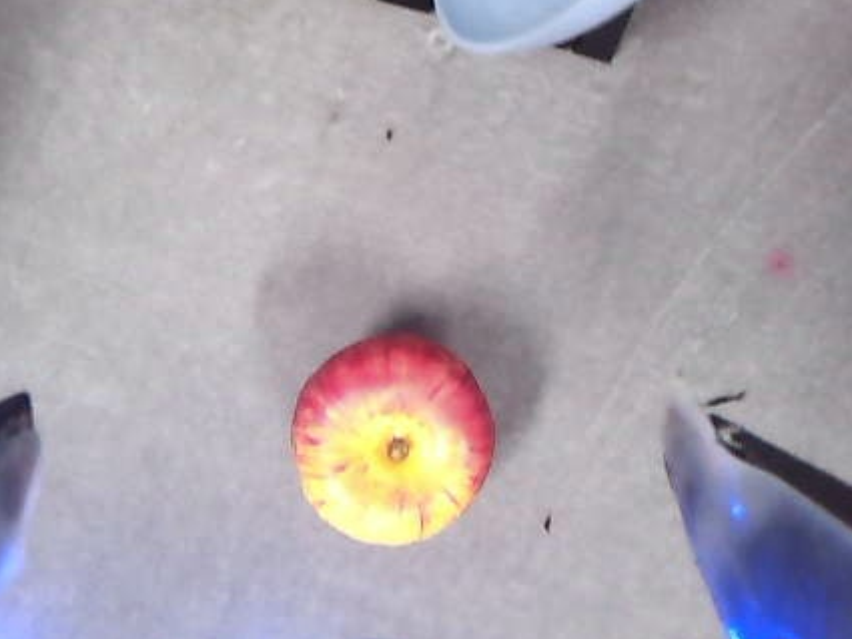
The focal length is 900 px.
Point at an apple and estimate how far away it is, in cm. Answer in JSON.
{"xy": [391, 423], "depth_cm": 29.7}
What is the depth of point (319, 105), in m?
0.376
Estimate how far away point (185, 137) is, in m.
0.380
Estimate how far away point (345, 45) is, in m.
0.378
